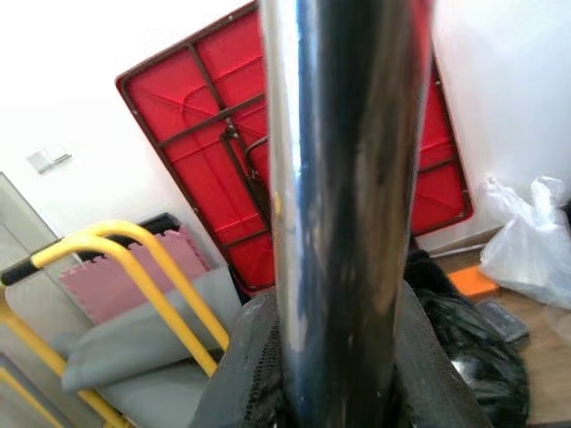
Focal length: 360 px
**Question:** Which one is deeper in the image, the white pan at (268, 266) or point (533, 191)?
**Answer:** No white pan visible.

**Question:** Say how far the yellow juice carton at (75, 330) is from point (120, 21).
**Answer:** No yellow juice carton in view.

**Question:** Can you measure point (54, 162) to point (557, 237)?
**Answer:** Around 155.8 cm.

